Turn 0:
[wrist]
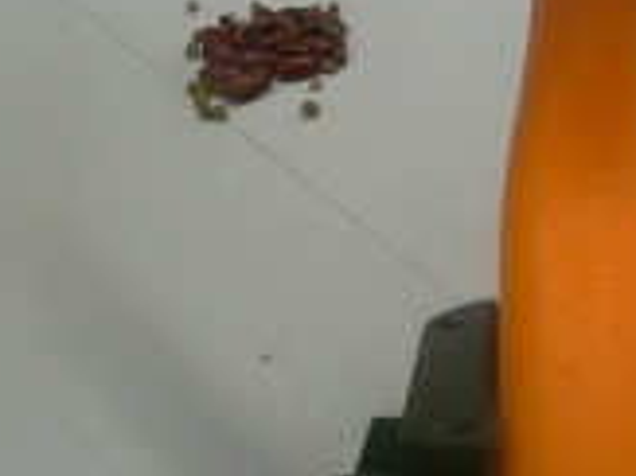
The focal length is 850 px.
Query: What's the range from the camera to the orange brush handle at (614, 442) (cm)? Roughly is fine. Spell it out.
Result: Eight centimetres
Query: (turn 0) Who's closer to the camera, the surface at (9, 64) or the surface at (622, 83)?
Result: The surface at (622, 83)
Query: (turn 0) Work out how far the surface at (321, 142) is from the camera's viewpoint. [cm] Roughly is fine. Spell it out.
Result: Twenty-seven centimetres
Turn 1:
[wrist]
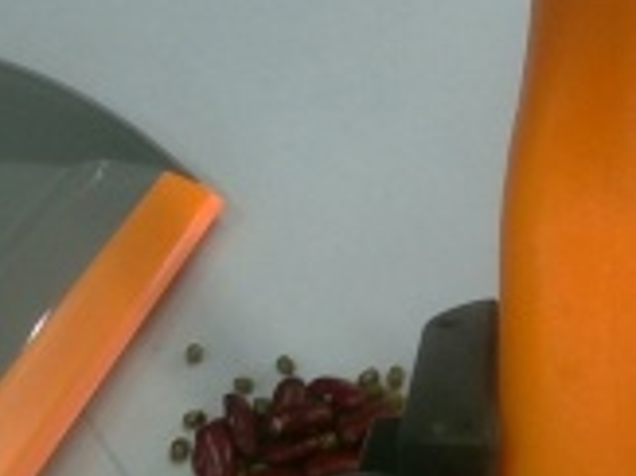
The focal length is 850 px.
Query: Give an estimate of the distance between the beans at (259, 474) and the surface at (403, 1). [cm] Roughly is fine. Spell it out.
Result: Eighteen centimetres
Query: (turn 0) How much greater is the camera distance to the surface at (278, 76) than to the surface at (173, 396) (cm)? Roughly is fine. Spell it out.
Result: Seven centimetres
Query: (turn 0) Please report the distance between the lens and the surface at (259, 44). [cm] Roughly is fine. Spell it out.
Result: Thirty centimetres
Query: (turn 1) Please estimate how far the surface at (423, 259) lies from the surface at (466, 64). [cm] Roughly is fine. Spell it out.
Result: Nine centimetres
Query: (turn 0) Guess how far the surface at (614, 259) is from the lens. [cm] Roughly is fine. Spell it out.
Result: Nine centimetres
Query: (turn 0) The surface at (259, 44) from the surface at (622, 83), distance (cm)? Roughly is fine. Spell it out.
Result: Twenty-one centimetres
